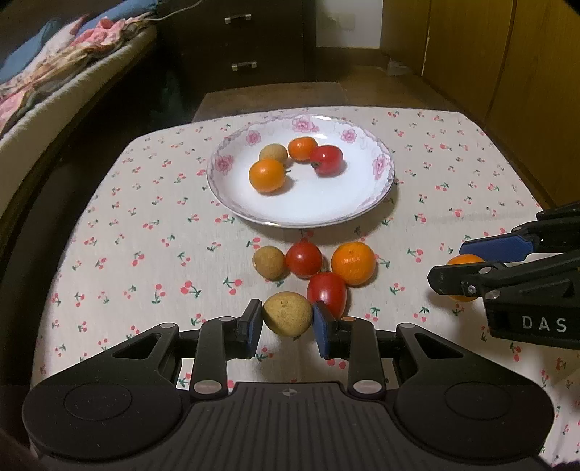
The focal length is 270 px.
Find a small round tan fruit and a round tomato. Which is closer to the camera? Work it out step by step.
Small round tan fruit: at (286, 309), depth ≈ 14.7 cm
Round tomato: at (327, 287), depth ≈ 18.8 cm
Comparison: 14.7 < 18.8
Answer: small round tan fruit
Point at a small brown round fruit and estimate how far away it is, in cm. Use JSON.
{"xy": [272, 151], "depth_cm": 27.8}
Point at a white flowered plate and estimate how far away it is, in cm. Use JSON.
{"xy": [309, 200], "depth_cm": 26.5}
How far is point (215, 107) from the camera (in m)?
0.447
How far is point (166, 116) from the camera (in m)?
0.801
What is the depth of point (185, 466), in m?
0.034
